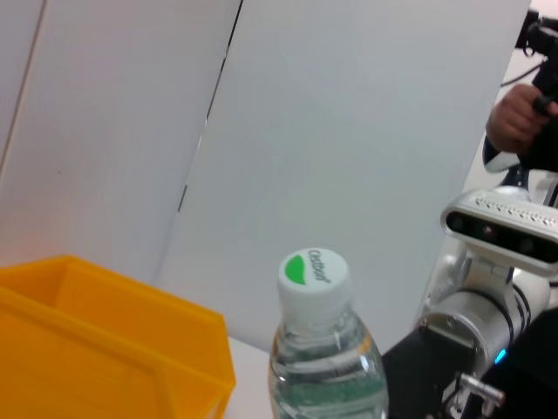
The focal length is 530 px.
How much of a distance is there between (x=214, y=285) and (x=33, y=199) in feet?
1.270

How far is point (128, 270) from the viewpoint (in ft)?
2.385

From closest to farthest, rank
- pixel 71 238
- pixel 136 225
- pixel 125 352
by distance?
pixel 125 352 → pixel 71 238 → pixel 136 225

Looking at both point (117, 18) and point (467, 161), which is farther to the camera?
point (467, 161)

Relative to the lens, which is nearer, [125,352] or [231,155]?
[125,352]

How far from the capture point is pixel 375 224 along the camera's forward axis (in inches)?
30.97

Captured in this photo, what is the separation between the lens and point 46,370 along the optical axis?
0.427 meters

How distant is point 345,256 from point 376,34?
0.324 meters

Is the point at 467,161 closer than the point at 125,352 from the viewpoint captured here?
No

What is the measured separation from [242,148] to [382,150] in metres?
0.207

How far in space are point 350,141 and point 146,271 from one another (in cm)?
35.8

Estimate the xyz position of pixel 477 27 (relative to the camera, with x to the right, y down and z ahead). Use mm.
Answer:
(287, -259, 754)

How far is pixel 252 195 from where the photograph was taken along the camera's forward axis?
80.6 cm

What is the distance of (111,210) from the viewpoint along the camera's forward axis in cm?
62.4

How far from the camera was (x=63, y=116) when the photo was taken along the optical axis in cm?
48.2

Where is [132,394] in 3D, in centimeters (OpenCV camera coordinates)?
(-10.8, 14.0, 40.9)

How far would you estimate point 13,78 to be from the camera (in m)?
0.411

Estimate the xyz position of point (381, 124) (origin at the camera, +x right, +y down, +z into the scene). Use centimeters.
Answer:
(15.8, -12.8, 77.9)

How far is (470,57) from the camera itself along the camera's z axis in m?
0.760

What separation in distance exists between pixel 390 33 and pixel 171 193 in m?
0.388

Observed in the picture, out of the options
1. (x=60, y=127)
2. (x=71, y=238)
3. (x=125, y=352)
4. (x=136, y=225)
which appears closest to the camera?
(x=125, y=352)

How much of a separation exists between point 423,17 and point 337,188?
26.8cm

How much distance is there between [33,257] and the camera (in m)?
0.512
